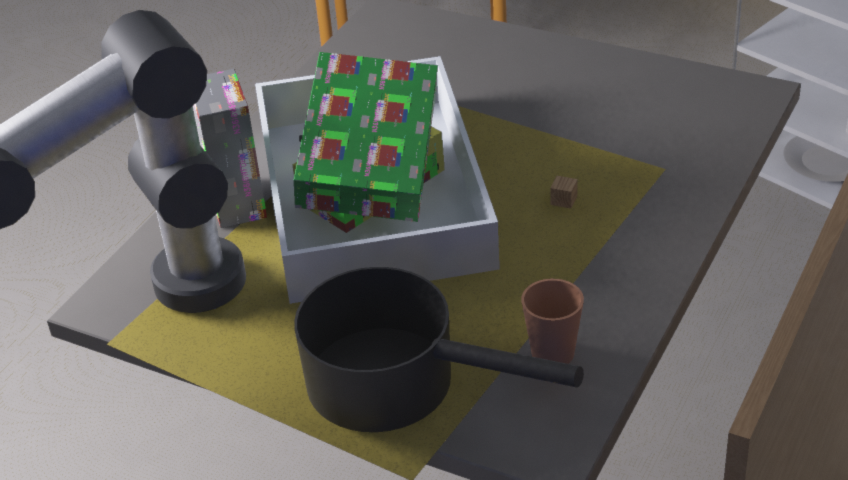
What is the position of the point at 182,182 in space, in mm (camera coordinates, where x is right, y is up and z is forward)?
(-273, 65, 1634)

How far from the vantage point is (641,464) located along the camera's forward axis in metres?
2.577

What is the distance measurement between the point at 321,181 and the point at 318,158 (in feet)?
0.115

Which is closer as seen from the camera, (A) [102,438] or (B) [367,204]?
(B) [367,204]

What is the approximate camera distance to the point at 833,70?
2959mm

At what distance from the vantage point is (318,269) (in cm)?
172.7

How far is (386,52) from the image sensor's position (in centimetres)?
217.9

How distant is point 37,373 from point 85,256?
0.358 meters

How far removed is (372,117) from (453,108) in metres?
0.159

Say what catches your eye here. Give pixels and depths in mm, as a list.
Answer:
- block [564, 192]: 1847 mm

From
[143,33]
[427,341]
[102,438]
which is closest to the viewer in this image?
[143,33]

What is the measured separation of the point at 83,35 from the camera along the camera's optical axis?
12.638 ft

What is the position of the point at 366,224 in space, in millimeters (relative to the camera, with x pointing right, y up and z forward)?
(-74, 20, 1856)

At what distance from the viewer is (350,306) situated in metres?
1.673

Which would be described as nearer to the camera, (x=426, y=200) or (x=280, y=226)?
(x=280, y=226)

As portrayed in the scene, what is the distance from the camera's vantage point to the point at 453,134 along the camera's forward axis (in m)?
1.953

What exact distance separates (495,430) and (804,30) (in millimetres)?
1803

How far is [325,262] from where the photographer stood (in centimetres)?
172.2
